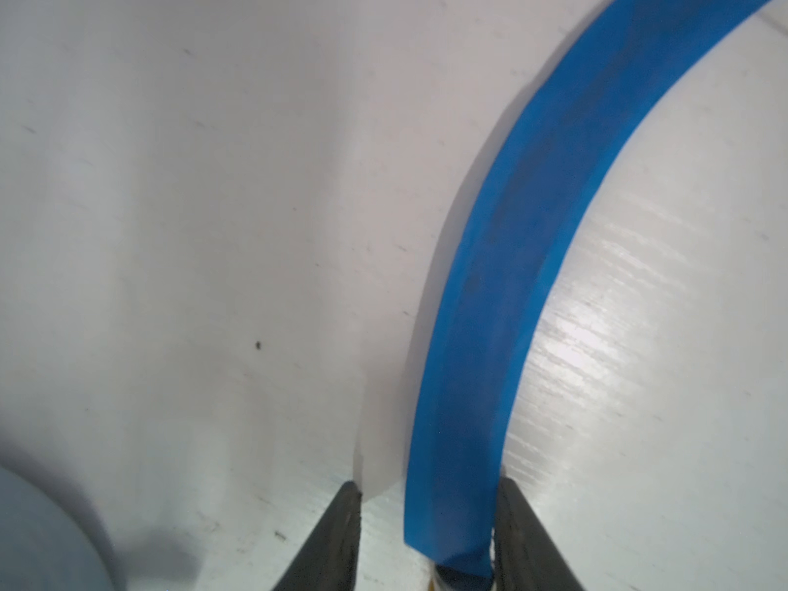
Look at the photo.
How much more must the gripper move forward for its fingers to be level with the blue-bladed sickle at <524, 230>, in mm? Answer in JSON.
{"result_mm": 10}

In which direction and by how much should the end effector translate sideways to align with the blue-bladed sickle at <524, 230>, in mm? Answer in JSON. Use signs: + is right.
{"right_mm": 22}

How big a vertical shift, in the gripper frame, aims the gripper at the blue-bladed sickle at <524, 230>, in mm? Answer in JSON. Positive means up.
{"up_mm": 69}

